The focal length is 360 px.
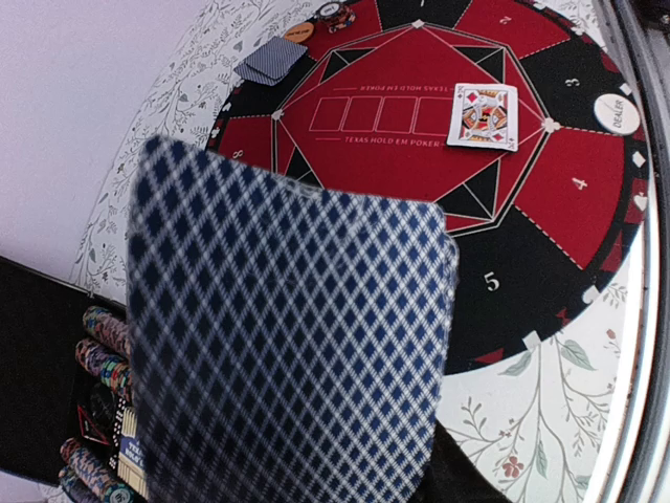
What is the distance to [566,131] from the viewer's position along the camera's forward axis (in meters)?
0.26

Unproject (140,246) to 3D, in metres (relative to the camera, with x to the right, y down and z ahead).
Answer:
(-0.026, 0.000, 0.044)

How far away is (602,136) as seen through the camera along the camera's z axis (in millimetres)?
243

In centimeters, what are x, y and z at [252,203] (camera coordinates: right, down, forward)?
(-1.2, -0.7, 5.4)

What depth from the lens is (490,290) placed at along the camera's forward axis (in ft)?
0.82

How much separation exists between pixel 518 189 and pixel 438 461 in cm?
25.4

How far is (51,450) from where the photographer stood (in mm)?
324

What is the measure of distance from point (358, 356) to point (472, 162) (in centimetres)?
26.8

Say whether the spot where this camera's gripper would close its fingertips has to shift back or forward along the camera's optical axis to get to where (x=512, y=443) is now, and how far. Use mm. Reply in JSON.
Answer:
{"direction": "forward", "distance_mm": 115}

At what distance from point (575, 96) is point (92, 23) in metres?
0.69

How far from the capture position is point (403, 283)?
67mm

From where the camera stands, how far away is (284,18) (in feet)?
1.54

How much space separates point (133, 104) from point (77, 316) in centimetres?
39.0

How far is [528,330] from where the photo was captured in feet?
0.75

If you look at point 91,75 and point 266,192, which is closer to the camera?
point 266,192

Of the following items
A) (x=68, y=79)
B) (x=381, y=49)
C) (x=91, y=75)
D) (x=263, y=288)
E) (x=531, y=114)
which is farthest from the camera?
(x=91, y=75)

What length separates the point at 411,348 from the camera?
0.07 m

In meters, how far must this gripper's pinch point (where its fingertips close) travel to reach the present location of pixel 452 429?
0.18

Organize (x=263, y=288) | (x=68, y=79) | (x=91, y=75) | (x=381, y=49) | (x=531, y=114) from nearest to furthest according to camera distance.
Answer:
(x=263, y=288) < (x=531, y=114) < (x=381, y=49) < (x=68, y=79) < (x=91, y=75)

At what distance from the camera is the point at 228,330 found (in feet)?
0.17

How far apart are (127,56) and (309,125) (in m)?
0.42

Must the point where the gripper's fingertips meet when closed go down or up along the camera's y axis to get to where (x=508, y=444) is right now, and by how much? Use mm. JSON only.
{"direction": "down", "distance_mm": 91}

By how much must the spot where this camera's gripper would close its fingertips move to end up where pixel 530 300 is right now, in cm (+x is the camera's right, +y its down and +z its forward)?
(14.6, -1.2, 14.1)

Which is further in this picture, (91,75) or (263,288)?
(91,75)

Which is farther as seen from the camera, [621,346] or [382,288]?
[621,346]

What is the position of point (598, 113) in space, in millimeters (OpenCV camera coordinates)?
(243, -121, 248)

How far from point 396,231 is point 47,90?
604 millimetres
